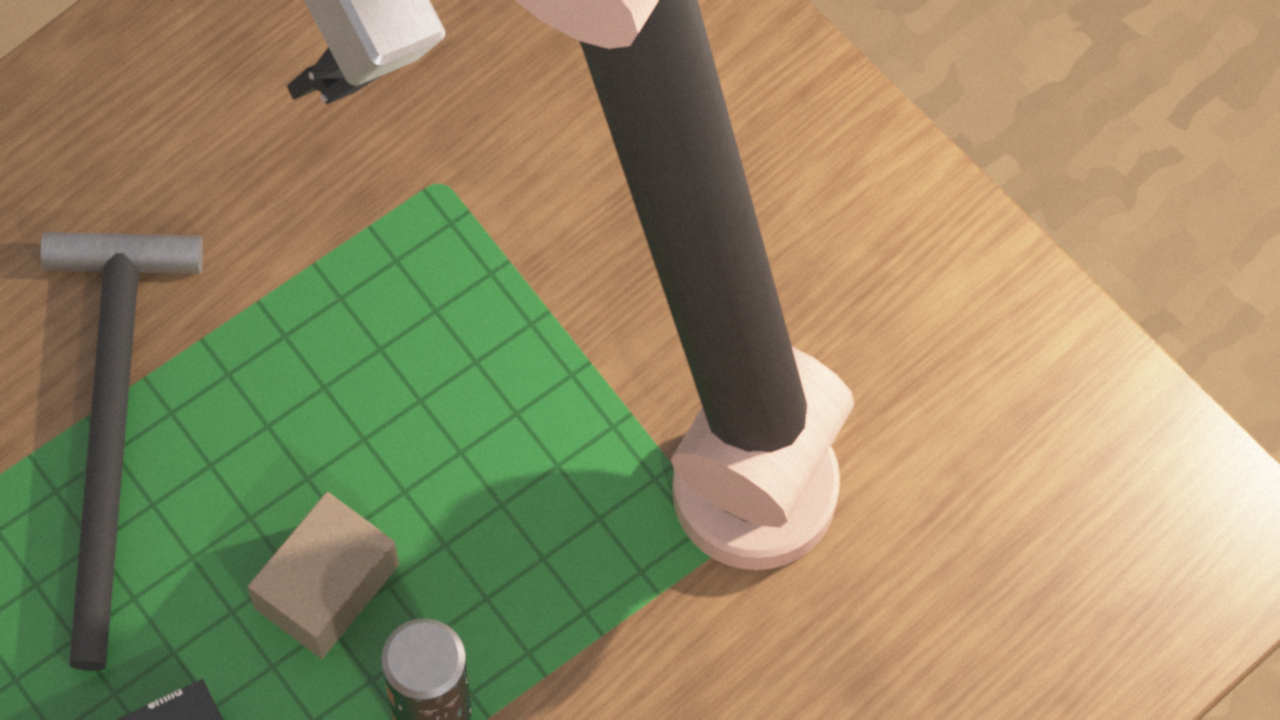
- the box at pixel (324,575) distance to camera (m): 2.25
- the can at pixel (426,672) z distance from camera (m): 2.14
- camera range to the hammer at pixel (109,407) (m): 2.32
- pixel (778,381) distance from viewpoint (m): 2.10
- camera distance difference pixel (573,50) vs pixel (728,182) (m): 0.57
- pixel (348,539) depth estimate (m): 2.26
- pixel (614,542) range from camera (m): 2.31
